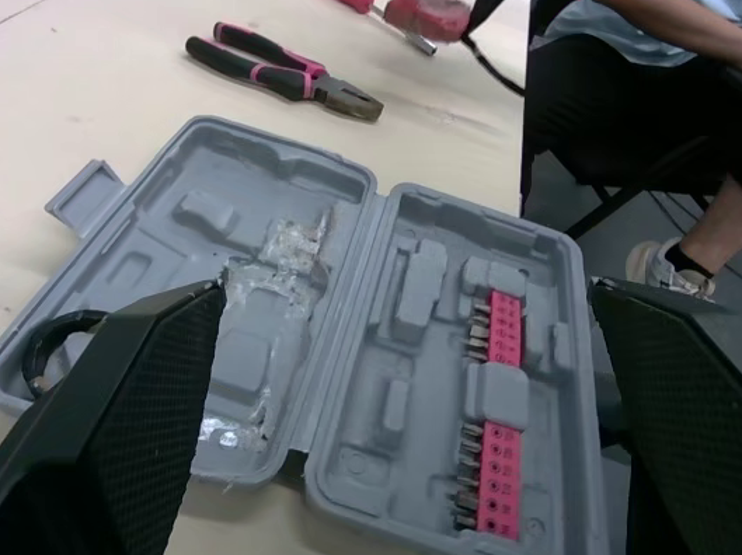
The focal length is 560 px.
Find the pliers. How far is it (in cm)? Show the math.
Location: (291, 76)
Opposite edges: (193, 36), (382, 107)
Span in the image = sqrt((382 - 193)^2 + (107 - 36)^2) = 202 px
Physical span ≈ 15.4 cm
Depth = focal length * physical span / span in the image = 560 * 15.4 / 202 = 42.7 cm
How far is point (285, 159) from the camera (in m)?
0.338
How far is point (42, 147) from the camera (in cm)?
32.4
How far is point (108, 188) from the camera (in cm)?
27.6
